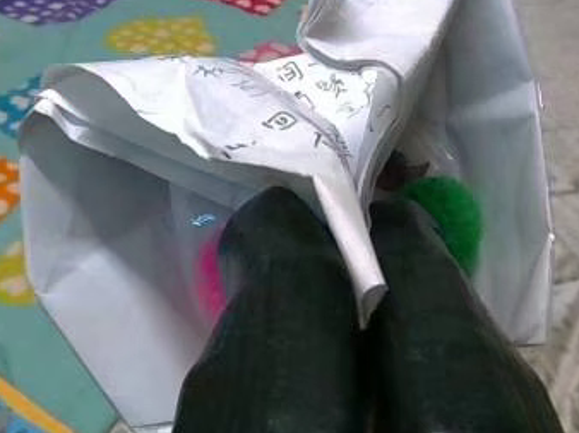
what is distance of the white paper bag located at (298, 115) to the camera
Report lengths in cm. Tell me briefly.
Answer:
About 10.3 centimeters from the camera.
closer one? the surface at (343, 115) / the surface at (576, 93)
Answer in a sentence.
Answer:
That's the surface at (343, 115).
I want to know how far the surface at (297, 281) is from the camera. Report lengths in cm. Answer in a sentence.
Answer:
It's 6.8 centimeters away.
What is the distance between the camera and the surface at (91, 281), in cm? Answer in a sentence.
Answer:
That's 12.1 centimeters.
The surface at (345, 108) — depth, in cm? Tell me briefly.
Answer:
Estimated at 11.0 centimeters.
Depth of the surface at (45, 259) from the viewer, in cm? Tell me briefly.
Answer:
11.9 centimeters or so.
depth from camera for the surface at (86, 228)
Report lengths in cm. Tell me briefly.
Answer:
Maybe 12.1 centimeters.
